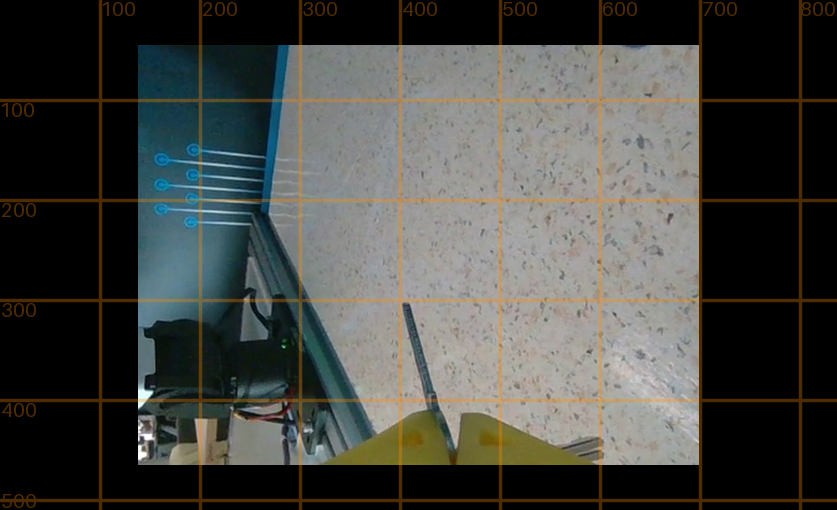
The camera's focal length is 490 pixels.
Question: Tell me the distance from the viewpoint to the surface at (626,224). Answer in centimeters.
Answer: Approx. 17.1 centimeters

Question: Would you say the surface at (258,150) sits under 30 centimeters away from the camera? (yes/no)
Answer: No

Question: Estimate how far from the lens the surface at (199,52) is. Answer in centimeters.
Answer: Approx. 64.6 centimeters

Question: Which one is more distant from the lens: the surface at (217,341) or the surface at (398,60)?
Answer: The surface at (217,341)

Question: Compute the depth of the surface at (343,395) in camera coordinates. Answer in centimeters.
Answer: Approx. 41.4 centimeters

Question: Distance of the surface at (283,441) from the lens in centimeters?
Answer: Approx. 57.9 centimeters

